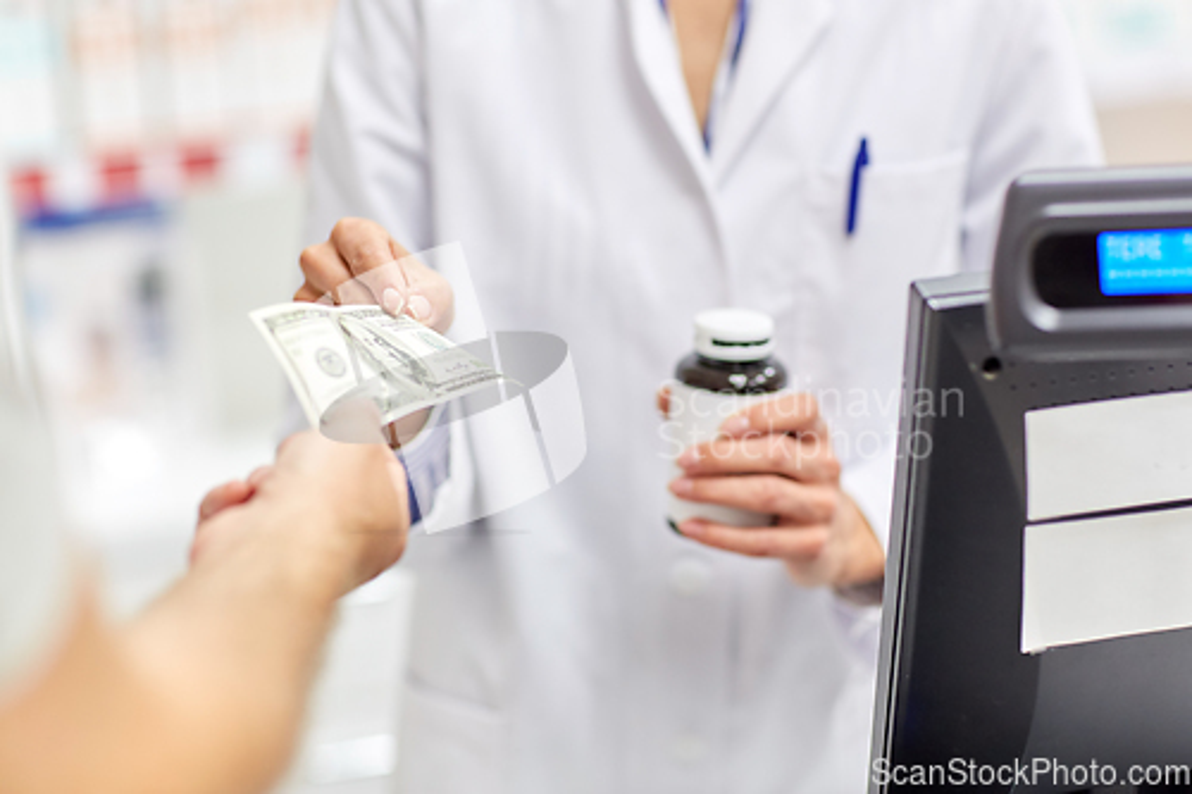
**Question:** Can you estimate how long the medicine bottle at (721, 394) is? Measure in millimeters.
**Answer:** approximately 135 millimeters

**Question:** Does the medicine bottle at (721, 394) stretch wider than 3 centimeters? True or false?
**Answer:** true

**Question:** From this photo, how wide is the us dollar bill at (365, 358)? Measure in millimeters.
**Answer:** approximately 62 millimeters

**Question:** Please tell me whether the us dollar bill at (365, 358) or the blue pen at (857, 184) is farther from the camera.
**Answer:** the blue pen

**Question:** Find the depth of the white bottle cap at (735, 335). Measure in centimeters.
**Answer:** approximately 93.0 centimeters

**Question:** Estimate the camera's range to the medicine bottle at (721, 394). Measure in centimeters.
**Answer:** approximately 93.7 centimeters

